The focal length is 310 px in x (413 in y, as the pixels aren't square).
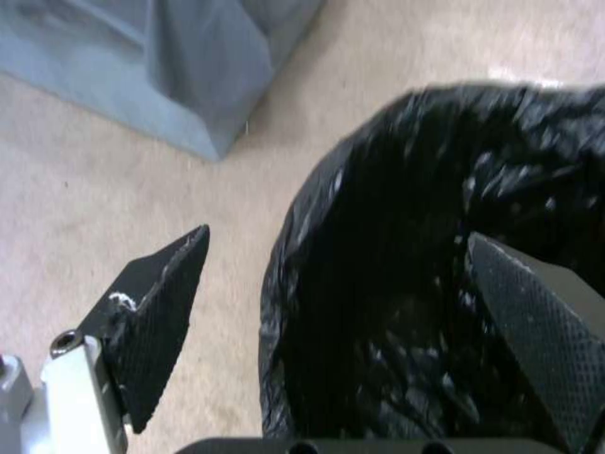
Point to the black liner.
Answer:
(404, 263)

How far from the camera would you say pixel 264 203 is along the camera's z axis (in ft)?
1.750

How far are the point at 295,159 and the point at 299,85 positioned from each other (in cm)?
16.0

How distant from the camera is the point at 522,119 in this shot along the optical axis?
20.4cm

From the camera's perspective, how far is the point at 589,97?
0.615 ft

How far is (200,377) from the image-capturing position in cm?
40.9

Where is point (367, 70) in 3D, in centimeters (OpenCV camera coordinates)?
(13.0, -25.4, 64.5)

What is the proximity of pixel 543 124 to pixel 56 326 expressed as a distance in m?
0.626

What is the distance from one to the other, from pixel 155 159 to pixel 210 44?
0.923 ft

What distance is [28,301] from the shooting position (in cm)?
49.8

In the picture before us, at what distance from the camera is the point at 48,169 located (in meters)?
0.631

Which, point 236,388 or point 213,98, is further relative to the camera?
point 213,98

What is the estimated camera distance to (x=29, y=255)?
540mm

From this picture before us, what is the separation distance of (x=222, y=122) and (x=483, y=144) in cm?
42.8

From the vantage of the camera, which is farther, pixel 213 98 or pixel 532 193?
pixel 213 98

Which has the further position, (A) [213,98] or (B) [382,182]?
(A) [213,98]

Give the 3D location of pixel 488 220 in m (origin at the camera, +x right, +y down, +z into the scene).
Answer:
(0.144, -0.007, 0.243)

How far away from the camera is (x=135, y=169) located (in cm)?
60.4
